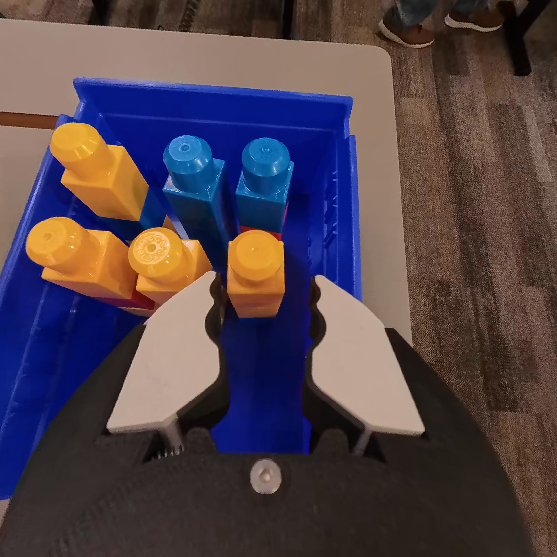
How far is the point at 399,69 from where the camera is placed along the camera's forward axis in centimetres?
152.4

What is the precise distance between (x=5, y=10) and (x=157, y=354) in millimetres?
2564

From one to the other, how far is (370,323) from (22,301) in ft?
0.668

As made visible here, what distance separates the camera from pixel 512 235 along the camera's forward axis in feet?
4.058

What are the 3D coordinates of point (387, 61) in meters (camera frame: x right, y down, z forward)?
(0.143, -0.286, 0.374)

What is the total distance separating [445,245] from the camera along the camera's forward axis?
1202mm

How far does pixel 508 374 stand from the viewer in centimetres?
104.1

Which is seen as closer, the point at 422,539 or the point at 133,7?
the point at 422,539

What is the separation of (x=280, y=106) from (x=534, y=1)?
2.233 metres

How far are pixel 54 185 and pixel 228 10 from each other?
2.050m

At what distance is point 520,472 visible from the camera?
935 mm

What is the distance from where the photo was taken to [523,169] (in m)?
1.357

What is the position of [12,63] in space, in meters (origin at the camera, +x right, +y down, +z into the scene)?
(-0.341, -0.274, 0.335)

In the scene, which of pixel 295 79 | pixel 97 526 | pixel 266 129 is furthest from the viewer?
pixel 295 79

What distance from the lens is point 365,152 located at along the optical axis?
0.325m

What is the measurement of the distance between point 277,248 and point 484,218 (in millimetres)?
1478

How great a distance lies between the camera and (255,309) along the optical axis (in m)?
0.180

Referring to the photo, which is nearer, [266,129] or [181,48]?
[266,129]

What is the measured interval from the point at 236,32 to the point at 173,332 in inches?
79.81

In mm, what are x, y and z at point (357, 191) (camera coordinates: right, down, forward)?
(53, -59, 185)

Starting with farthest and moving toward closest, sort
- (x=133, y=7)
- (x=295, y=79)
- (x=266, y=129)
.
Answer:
(x=133, y=7) → (x=295, y=79) → (x=266, y=129)

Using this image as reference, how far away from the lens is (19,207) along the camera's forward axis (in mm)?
273

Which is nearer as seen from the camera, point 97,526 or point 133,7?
point 97,526
